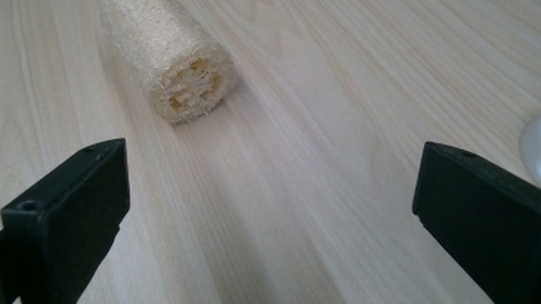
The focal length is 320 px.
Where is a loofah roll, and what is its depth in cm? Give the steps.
Location: (167, 46)
Endpoints: (134, 74), (191, 17)
Apparent size = √((191 - 134)² + (74 - 17)²) = 81 px
Actual size ≈ 4.1 cm
Distance from the camera = focal length · actual size / apparent size = 320 · 4.1 / 81 = 16.2 cm
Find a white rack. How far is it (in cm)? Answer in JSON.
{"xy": [540, 145], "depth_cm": 15.5}
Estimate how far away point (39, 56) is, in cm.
21.5
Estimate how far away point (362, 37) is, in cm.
21.5
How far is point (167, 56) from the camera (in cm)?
14.6
